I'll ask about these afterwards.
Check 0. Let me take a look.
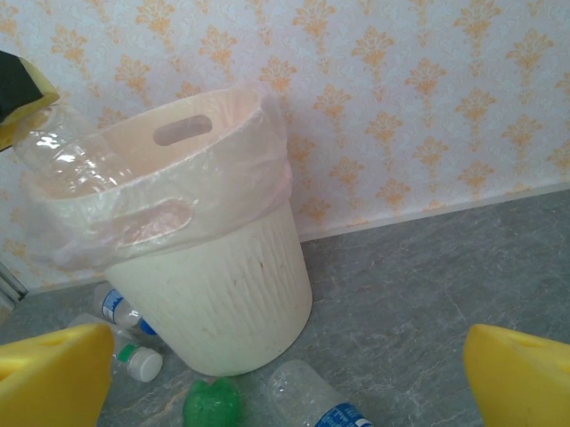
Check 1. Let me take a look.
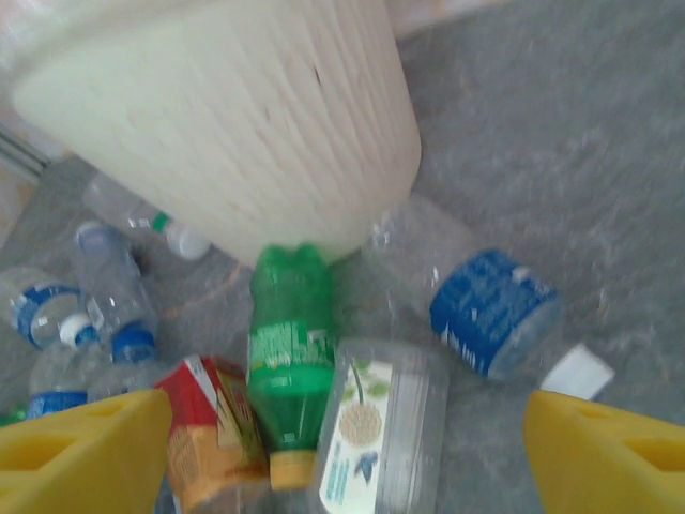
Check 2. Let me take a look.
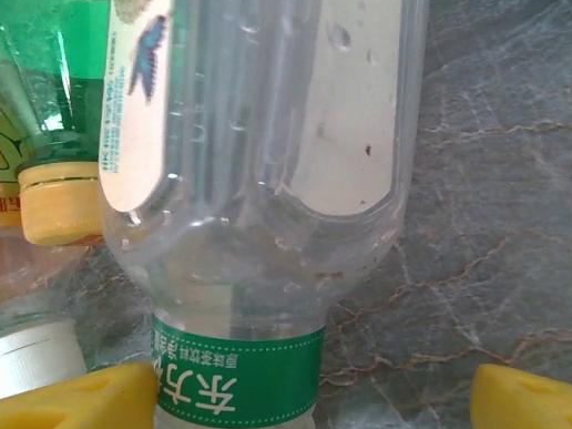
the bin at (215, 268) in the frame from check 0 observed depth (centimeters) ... 34
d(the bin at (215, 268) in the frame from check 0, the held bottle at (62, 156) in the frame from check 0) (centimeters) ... 17
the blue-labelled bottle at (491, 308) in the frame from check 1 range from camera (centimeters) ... 21
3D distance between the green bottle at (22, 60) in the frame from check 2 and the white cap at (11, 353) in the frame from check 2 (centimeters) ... 8
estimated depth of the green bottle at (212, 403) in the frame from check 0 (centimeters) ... 37
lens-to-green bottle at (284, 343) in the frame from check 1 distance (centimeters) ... 26
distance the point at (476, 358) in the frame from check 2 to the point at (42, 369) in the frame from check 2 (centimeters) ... 12
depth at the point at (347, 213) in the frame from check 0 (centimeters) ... 65
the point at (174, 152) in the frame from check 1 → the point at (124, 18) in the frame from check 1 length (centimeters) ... 7
